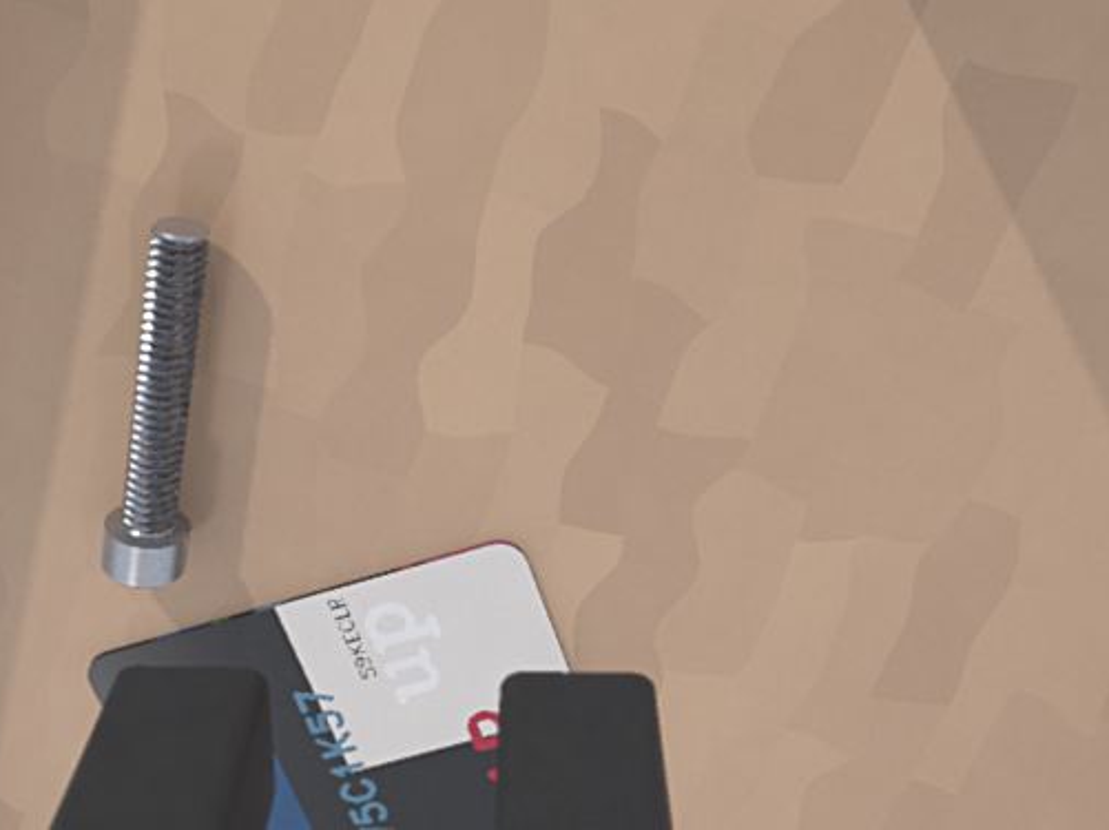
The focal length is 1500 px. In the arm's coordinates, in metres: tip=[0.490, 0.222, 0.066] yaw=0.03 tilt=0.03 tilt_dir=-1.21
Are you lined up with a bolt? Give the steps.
Bolt: pixel (160, 412)
Going straight down, the gripper lands at: (430, 378)
Offset right in the image ≈ -0.028 m
Offset up in the image ≈ 0.000 m
Image right, in the arm's axes = (cos(yaw), sin(yaw)) = (cos(0.03), sin(0.03)) = (1.000, 0.030)
Image up, in the arm's axes = (-sin(yaw), cos(yaw)) = (-0.030, 1.000)
Move = offset right × image right + offset up × image up = -0.028 × (1.000, 0.030) + 0.000 × (-0.030, 1.000) = (-0.028, -0.001) m
Goal = tip + move = (0.490, 0.222) + (-0.028, -0.001) = (0.462, 0.221) m
Distance to move = √((-0.028)² + (-0.001)²) = 0.028 m
Lined up (within 0.02 m)? 0.028 ≥ 0.02, so no
